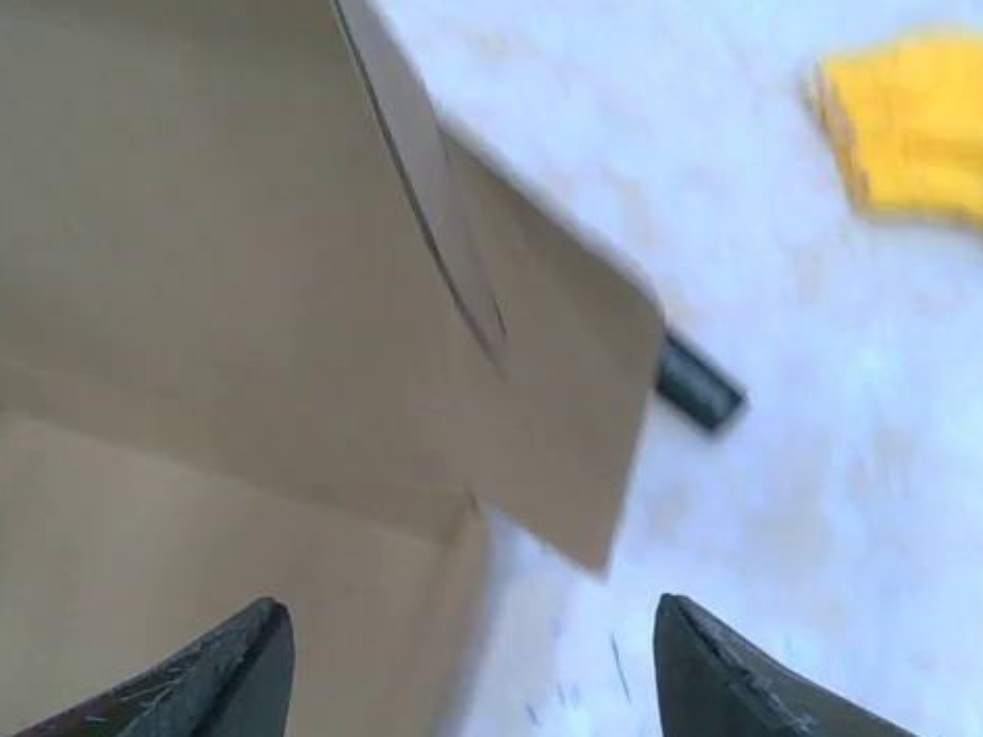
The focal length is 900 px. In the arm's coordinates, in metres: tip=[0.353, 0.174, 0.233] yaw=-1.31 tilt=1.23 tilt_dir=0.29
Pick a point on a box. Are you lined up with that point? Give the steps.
Box: pixel (253, 346)
Where the gripper would land if it went straight down: (521, 734)
Gap right in the image ~ -0.071 m
Gap up in the image ~ 0.095 m
Image right, in the arm's axes = (cos(yaw), sin(yaw)) = (cos(-1.31), sin(-1.31)) = (0.258, -0.966)
Image up, in the arm's axes = (-sin(yaw), cos(yaw)) = (0.966, 0.258)
Move = gap right * image right + gap up * image up = -0.071 * (0.258, -0.966) + 0.095 * (0.966, 0.258) = (0.073, 0.093) m
Goal = tip + move = (0.353, 0.174) + (0.073, 0.093) = (0.426, 0.267) m
Length of the move = sqrt(0.073**2 + 0.093**2) = 0.118 m
Lined up (within 0.02 m)? 0.118 >= 0.02, so no
